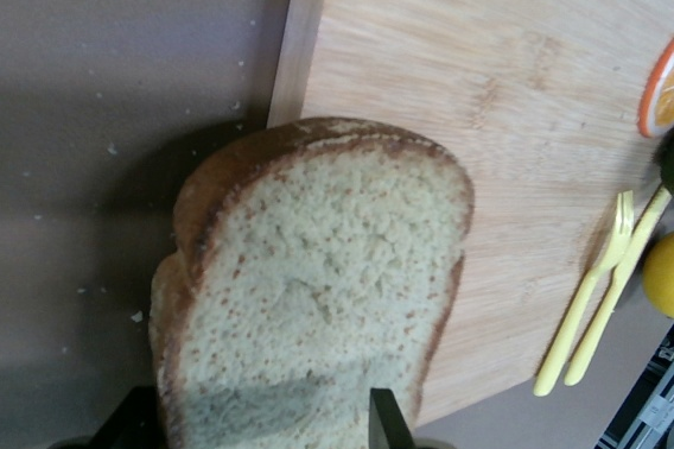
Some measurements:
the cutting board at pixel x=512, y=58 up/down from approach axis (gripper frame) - Up 12.5cm
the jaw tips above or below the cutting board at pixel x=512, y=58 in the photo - Below
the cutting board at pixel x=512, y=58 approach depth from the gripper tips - 1.7cm
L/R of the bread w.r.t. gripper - Right
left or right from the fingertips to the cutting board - Right
